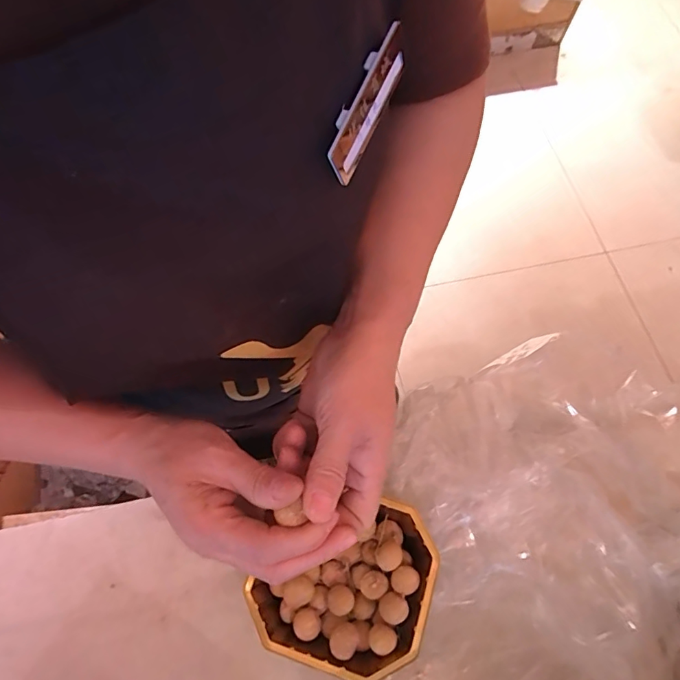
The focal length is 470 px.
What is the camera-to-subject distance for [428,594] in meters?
0.407

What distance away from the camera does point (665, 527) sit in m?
0.388

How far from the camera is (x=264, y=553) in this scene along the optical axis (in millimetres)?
240

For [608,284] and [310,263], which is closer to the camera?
[310,263]

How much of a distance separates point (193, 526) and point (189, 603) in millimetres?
251

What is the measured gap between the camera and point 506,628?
414 mm

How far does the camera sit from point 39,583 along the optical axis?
0.445 meters

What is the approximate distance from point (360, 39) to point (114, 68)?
4.14 inches

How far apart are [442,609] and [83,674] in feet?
1.067

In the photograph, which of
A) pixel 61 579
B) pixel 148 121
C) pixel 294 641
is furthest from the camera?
pixel 61 579

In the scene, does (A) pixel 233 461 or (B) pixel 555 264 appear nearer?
(A) pixel 233 461

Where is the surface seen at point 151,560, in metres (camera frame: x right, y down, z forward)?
(-0.184, 0.216, 0.456)

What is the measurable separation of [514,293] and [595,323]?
0.831 feet

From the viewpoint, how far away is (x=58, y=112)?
163 millimetres

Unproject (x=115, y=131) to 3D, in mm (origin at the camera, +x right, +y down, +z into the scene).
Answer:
(-83, -77, 173)

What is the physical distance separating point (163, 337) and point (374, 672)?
339mm

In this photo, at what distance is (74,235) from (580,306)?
1.535 meters

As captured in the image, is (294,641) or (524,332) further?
(524,332)

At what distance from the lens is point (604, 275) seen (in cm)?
151.0

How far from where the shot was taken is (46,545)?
1.501 feet

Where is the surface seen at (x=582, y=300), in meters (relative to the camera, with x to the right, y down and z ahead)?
(0.767, -0.125, 1.478)

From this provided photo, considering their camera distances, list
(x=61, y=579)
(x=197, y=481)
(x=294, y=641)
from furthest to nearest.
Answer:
1. (x=61, y=579)
2. (x=294, y=641)
3. (x=197, y=481)

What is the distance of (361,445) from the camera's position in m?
0.268
